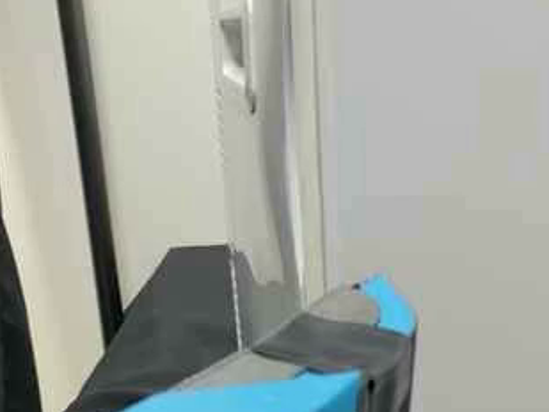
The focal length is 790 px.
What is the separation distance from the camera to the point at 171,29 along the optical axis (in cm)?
91.9

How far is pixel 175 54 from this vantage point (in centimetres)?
92.6

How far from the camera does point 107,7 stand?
2.997 ft

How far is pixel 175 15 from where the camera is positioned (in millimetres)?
915
